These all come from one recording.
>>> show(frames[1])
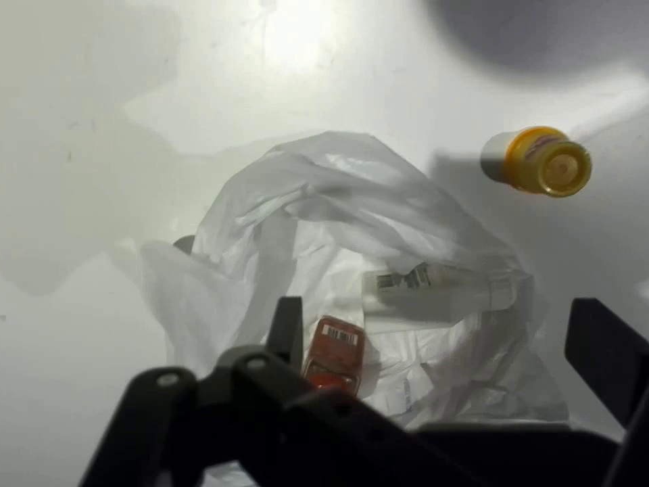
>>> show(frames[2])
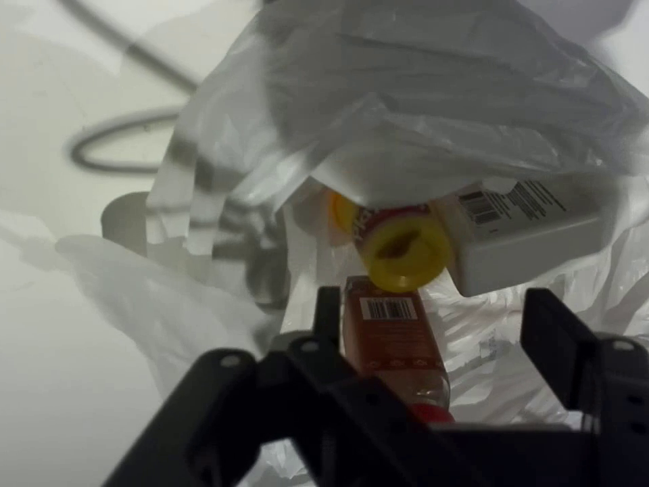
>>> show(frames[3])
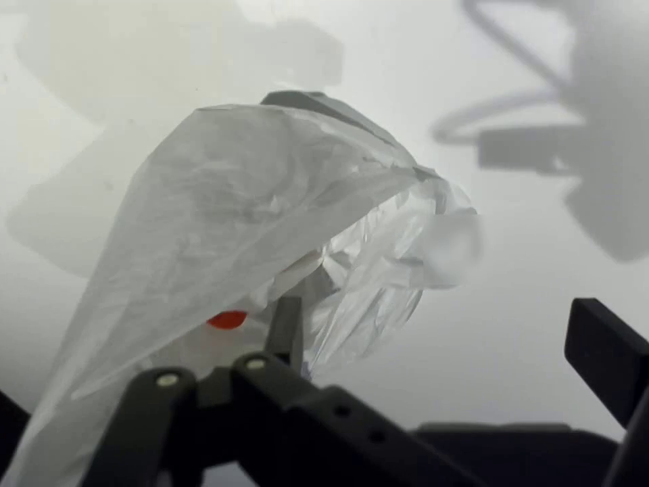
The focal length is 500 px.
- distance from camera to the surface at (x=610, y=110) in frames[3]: 38.7 centimetres
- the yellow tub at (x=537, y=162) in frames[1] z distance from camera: 32.9 centimetres
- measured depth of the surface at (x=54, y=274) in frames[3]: 61.5 centimetres
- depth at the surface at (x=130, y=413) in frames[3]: 9.8 centimetres
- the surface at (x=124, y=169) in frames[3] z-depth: 50.6 centimetres
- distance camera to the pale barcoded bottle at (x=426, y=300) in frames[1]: 38.7 centimetres
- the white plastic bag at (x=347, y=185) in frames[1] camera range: 36.5 centimetres
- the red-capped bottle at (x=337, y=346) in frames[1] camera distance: 40.0 centimetres
